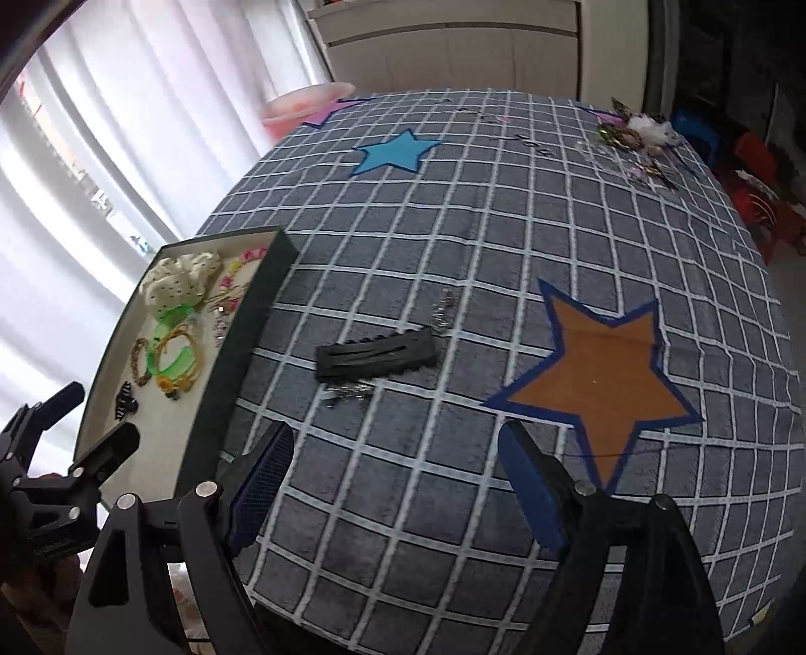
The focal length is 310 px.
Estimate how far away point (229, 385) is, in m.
0.205
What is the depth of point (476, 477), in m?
0.157
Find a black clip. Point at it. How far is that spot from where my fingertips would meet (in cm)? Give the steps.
Where the fingertips would meet: at (397, 429), depth ≈ 12.9 cm
Black clip: at (384, 355), depth ≈ 20.0 cm
Ahead = object depth − fingertip depth = 20.0 − 12.9 = 7.1 cm
Right of the fingertips ≈ -0.7 cm
Down from the fingertips ≈ -2.9 cm
Distance = √(ahead² + right² + down²) = √(7.1² + (-0.7)² + (-2.9)²) = 7.7 cm
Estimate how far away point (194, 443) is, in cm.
16.9
